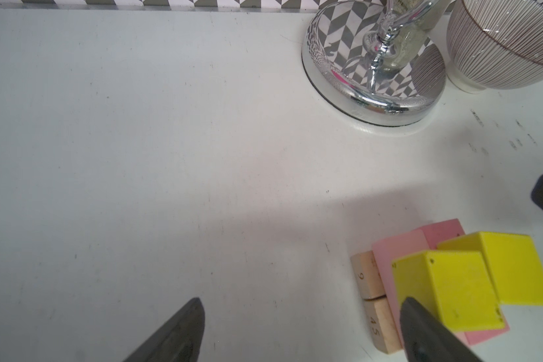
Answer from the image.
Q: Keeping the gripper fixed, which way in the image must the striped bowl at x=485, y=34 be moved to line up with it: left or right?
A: left
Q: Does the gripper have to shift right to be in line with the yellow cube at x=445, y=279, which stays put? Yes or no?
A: yes
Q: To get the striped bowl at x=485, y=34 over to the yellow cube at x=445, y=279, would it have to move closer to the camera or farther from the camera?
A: closer
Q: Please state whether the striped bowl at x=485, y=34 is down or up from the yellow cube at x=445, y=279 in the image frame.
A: up
